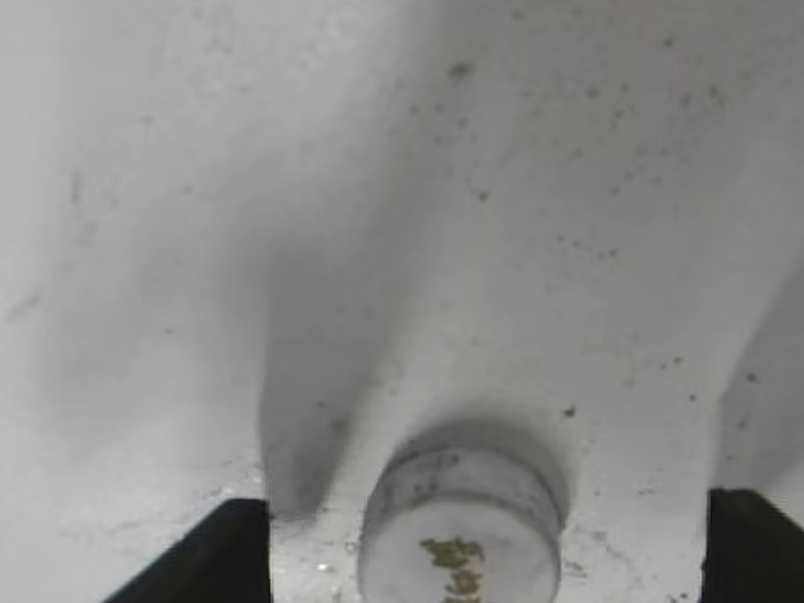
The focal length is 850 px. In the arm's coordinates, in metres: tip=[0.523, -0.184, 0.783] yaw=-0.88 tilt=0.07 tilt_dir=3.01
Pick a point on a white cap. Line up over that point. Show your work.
White cap: at (460, 572)
Where the gripper would land: (491, 559)
Error right in the image ≈ -0.004 m
Error up in the image ≈ 0.001 m
Image right, in the arm's axes = (cos(yaw), sin(yaw)) = (cos(-0.88), sin(-0.88)) = (0.637, -0.771)
Image up, in the arm's axes = (-sin(yaw), cos(yaw)) = (0.771, 0.637)
Move = error right × image right + error up × image up = -0.004 × (0.637, -0.771) + 0.001 × (0.771, 0.637) = (-0.002, 0.004) m
Goal = tip + move = (0.523, -0.184) + (-0.002, 0.004) = (0.521, -0.180) m
Length of the move = √((-0.002)² + 0.004²) = 0.004 m
Lined up to begin with (within 0.02 m)? 0.004 < 0.02, so yes
